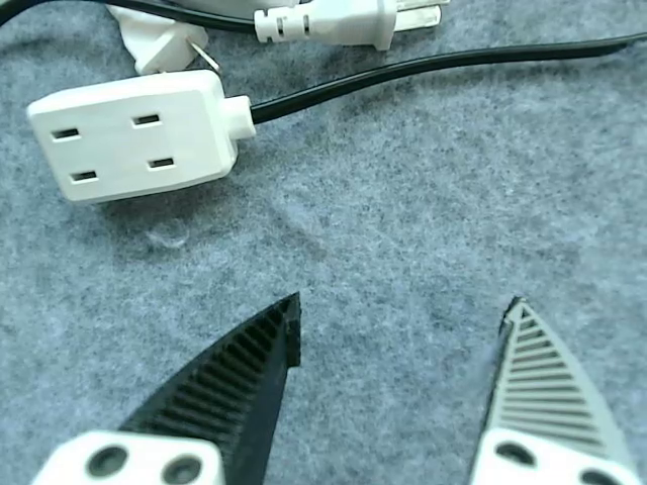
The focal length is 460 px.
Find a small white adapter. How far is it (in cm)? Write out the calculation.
Pixel: (154, 133)
Edges: (45, 153), (251, 116)
Size in the image = √((251 - 45)² + (153 - 116)²) = 209 px
True size ≈ 7.1 cm
Distance from the camera = focal length × true size / size in the image = 460 × 7.1 / 209 = 15.6 cm
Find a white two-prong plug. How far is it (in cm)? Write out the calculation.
Pixel: (338, 22)
Edges: (255, 25), (437, 25)
Size in the image = 437 - 255 = 182 px
True size ≈ 7.1 cm
Distance from the camera = focal length × true size / size in the image = 460 × 7.1 / 182 = 17.9 cm
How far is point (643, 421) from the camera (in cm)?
16.8
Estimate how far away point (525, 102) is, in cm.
18.2
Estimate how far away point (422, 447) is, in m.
0.177
